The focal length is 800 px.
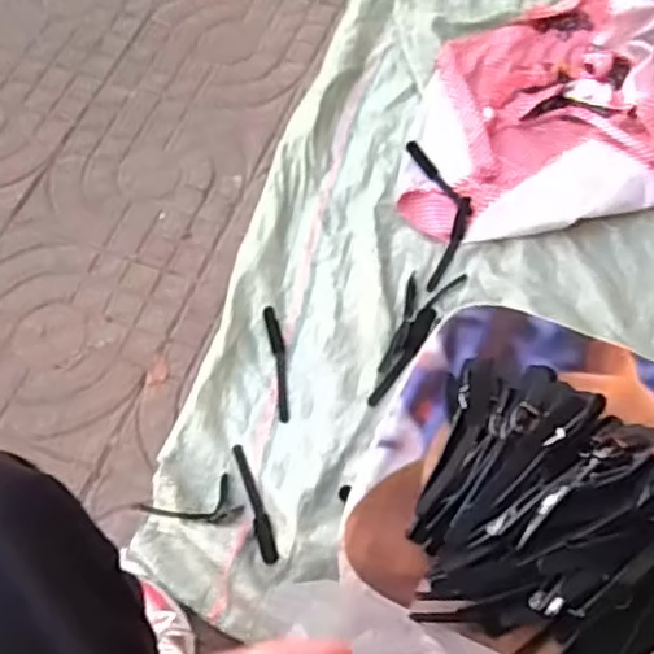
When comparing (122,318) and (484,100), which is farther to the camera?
(484,100)

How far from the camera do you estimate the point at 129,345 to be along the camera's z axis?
0.942 metres

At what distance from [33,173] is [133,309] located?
10.32 inches

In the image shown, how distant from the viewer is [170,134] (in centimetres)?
110.3

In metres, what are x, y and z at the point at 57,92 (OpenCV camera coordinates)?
(-0.376, -0.327, 1.152)

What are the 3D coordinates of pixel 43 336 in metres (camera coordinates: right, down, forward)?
(-0.328, 0.012, 0.948)

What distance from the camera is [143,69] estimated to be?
116.7 centimetres

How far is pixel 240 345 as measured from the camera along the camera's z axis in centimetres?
92.4

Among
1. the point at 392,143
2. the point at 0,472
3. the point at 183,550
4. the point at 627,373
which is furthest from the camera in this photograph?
the point at 392,143

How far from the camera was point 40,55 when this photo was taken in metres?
1.188

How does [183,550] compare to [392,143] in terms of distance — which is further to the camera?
[392,143]

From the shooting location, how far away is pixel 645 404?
0.600 metres

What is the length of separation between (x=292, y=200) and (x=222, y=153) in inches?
5.12

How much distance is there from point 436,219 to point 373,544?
539 mm

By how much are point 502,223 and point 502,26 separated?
0.371 meters

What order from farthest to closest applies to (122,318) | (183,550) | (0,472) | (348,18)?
1. (348,18)
2. (122,318)
3. (183,550)
4. (0,472)

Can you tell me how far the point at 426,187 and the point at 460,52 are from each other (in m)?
0.245

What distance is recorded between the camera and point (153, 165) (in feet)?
3.546

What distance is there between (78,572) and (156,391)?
544mm

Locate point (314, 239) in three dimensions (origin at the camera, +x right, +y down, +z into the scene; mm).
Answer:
(-15, -108, 1002)

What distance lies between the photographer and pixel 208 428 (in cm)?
87.5

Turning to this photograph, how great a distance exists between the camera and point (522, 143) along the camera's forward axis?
1.058 metres

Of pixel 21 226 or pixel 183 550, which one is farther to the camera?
pixel 21 226
